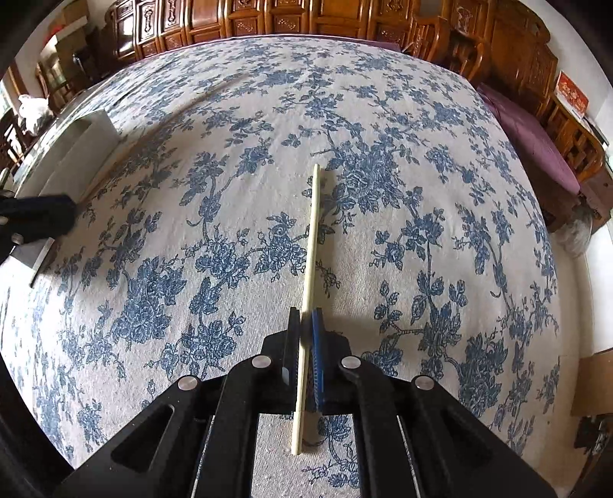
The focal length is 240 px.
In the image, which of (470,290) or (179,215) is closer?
(470,290)

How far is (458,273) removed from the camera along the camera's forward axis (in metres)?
0.142

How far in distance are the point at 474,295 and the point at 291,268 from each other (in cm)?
13.0

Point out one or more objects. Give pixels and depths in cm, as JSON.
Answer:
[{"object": "blue-flowered cloth", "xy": [229, 153], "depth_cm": 18.5}]

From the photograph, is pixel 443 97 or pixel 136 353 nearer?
pixel 136 353

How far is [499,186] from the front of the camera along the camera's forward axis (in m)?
0.181

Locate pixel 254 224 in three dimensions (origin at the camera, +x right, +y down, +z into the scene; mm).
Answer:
(-34, -23, 155)

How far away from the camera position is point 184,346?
121mm

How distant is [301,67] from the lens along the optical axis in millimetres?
270

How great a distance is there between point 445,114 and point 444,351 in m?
0.293

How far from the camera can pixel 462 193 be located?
17.2 centimetres

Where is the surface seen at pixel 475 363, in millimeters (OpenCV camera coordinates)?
(114, 70, 115)

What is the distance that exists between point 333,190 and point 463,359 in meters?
0.149

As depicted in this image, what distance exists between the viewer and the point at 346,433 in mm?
103

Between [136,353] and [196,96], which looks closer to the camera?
[136,353]

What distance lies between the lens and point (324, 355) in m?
0.085

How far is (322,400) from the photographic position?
68 mm

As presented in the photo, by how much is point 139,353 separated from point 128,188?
0.504 feet
